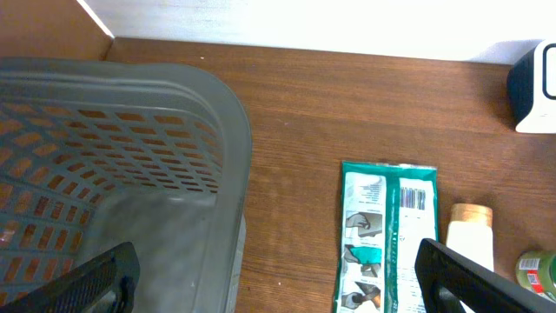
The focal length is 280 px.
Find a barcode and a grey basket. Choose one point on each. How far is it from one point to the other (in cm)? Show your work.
Barcode: at (412, 196), depth ~ 41.7 cm
Grey basket: at (126, 135), depth ~ 27.2 cm
Offset across the image ~ 35.5 cm
Depth offset = 41.7 - 27.2 = 14.5 cm
Straight-line distance = sqrt(offset across the image**2 + depth offset**2) = sqrt(35.5**2 + 14.5**2) = 38.3 cm
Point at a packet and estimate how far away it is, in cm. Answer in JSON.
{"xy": [388, 191], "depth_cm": 42.4}
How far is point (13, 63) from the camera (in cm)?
21.8
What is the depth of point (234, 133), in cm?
17.3
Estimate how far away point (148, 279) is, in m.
0.39
